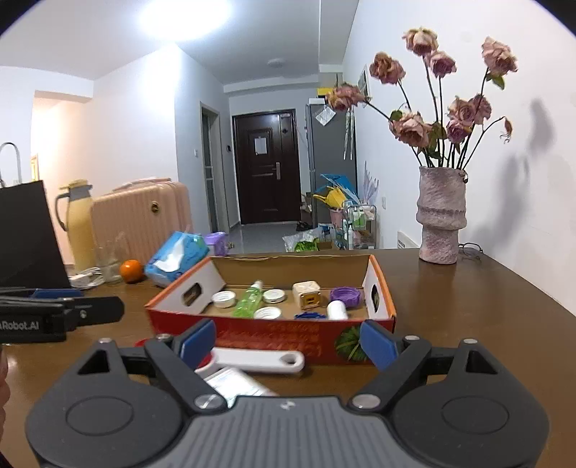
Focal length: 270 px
viewer distance to the spot at pixel (194,151): 3.09 meters
camera range to the spot at pixel (266,85): 3.99 meters
the spot at pixel (91,372) camera distance: 0.06 meters
closer one (the spot at pixel (447,93), the spot at pixel (201,157)): the spot at pixel (447,93)
